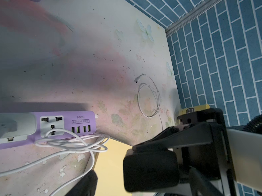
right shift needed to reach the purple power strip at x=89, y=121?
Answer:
No
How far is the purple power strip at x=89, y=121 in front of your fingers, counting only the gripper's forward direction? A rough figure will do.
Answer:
15 cm
